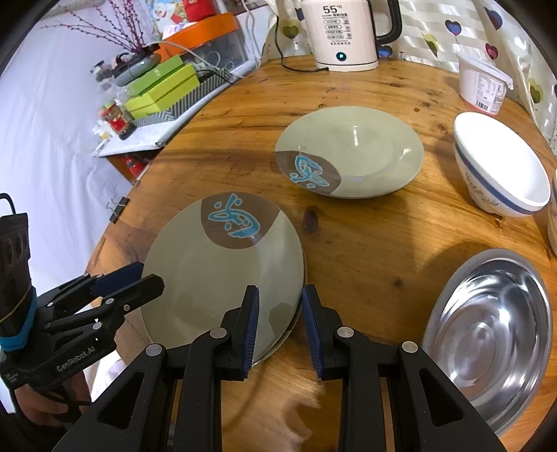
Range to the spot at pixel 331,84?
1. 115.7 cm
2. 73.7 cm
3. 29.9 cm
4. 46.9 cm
3.

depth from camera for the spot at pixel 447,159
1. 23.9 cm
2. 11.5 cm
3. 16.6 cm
3.

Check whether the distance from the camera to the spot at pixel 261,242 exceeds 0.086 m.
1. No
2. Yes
2.

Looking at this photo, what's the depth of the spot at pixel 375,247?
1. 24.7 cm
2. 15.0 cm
2.

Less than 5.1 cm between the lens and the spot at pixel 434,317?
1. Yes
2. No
2.

